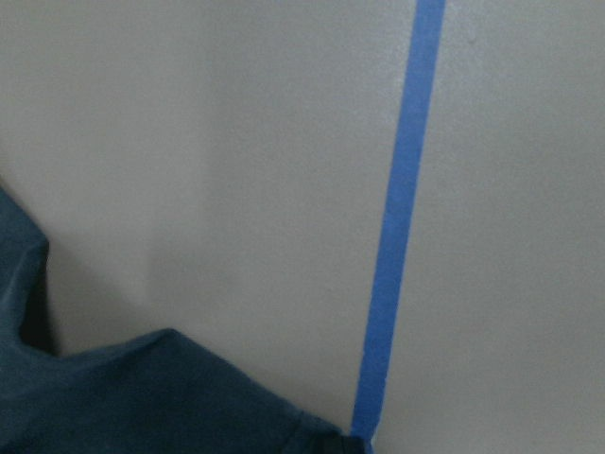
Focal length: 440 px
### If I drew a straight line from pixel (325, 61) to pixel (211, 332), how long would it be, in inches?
4.3 inches

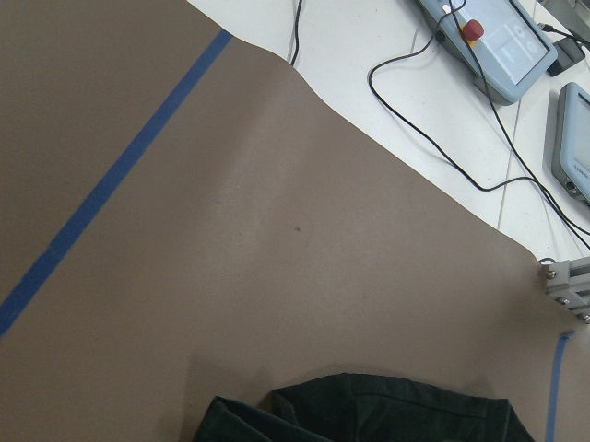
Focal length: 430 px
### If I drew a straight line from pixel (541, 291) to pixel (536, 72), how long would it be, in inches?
17.7 inches

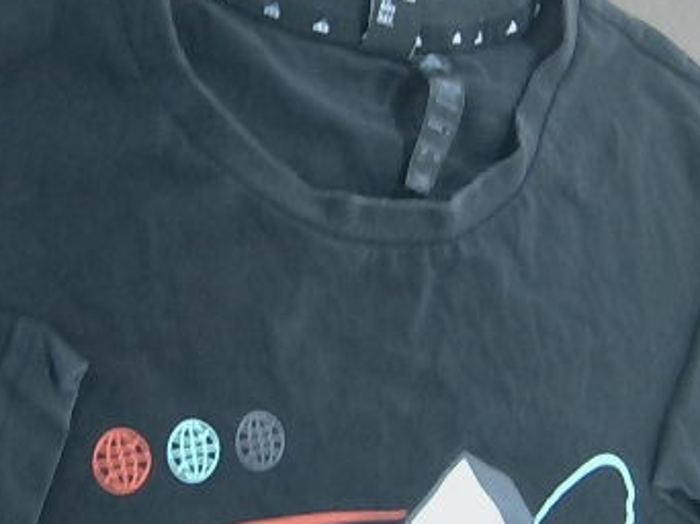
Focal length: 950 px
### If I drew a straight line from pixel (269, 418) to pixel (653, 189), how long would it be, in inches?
8.8 inches

